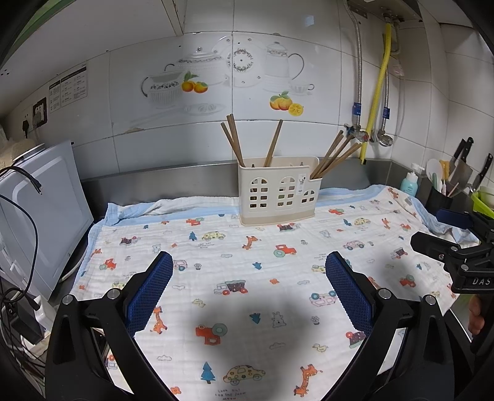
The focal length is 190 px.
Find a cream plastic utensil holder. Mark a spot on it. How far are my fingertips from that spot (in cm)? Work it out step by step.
Where the fingertips would meet: pixel (248, 249), depth ~ 13.1 cm
Cream plastic utensil holder: pixel (278, 194), depth ~ 41.0 cm
Forward = object depth - fingertip depth = 41.0 - 13.1 = 27.9 cm
Right of the fingertips ~ 6.4 cm
Down from the fingertips ~ -4.7 cm
Total distance = sqrt(forward**2 + right**2 + down**2) = sqrt(27.9**2 + 6.4**2 + (-4.7)**2) = 29.0 cm
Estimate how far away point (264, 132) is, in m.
0.490
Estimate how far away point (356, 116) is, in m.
0.484
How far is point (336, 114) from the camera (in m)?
0.503
